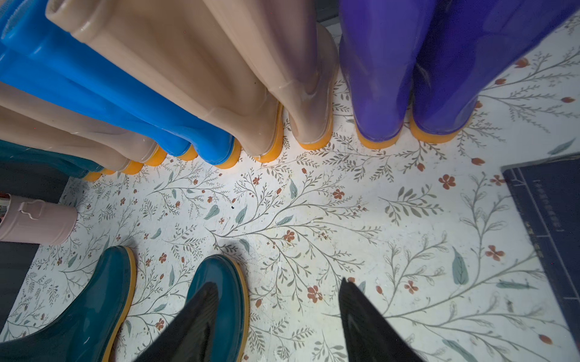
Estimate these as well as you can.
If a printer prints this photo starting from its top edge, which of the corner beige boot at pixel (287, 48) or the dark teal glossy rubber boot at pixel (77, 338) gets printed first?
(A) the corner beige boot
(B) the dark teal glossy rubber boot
(A)
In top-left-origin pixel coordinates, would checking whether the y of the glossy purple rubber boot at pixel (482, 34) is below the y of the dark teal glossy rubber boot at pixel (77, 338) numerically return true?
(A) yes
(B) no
(A)
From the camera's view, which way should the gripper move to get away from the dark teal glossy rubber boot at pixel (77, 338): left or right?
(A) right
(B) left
(A)
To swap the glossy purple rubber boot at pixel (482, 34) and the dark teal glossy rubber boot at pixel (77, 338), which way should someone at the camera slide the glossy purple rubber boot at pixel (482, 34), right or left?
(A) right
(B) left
(B)
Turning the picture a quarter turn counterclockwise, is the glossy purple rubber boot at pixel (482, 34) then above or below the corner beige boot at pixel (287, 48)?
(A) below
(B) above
(B)
